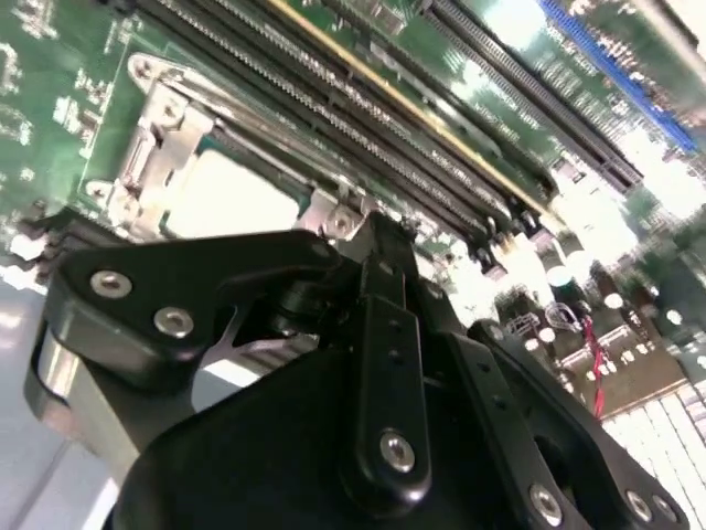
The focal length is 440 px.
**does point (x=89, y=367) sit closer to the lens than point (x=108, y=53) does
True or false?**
true

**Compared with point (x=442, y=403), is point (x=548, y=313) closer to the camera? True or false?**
false

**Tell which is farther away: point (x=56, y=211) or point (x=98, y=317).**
point (x=56, y=211)

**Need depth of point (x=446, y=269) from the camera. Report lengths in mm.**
approximately 178 millimeters

